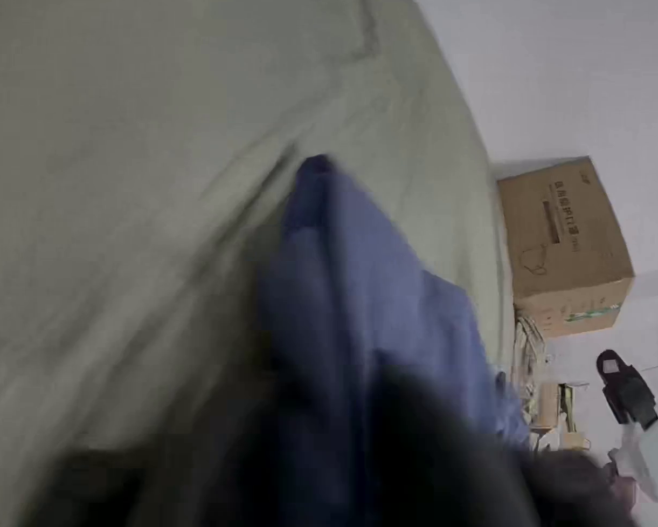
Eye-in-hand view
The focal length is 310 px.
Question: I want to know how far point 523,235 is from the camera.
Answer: Looks like 42.1 in.

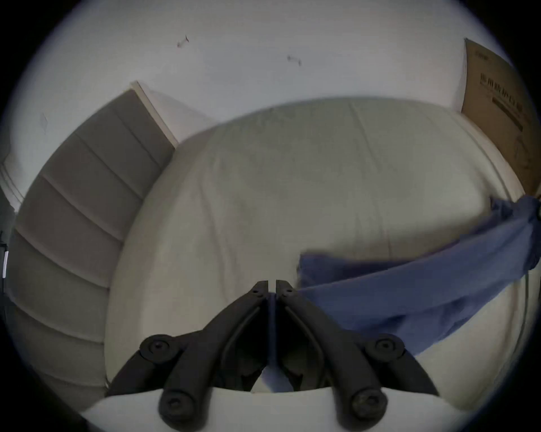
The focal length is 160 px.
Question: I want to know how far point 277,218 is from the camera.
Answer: Looks like 9.1 in.

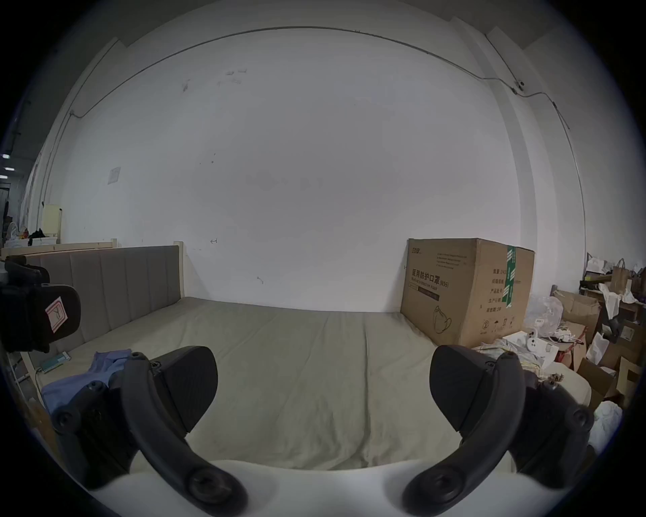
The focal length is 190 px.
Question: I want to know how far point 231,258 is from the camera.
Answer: Looks like 43.9 in.

